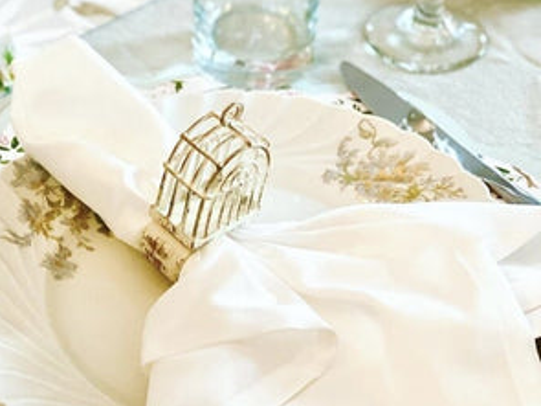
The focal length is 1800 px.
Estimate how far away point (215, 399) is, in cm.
76.3
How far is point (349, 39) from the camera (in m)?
1.04
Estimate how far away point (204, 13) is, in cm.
102.8
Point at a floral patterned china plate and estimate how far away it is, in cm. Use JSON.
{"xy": [107, 287], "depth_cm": 84.7}
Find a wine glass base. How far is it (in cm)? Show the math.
Location: (424, 41)
Edges: (364, 33), (485, 48)
Size in pixels = √((485 − 364)² + (48 − 33)²) = 122 px
True size ≈ 7.0 cm
Depth = focal length × true size / size in pixels = 1800 × 7.0 / 122 = 103.3 cm
